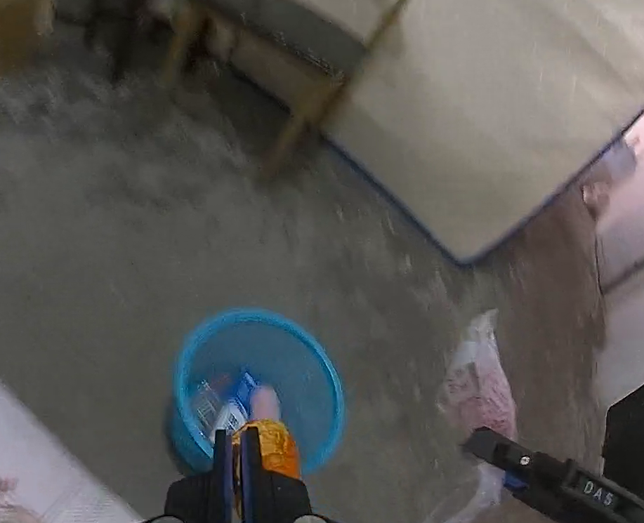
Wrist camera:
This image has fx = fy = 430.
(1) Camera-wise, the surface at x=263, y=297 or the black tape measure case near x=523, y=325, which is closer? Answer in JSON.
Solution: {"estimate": null}
(2) Distance of the surface at x=140, y=299 from the lens? Measure in mm. Answer in JSON.
Solution: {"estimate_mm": 779}
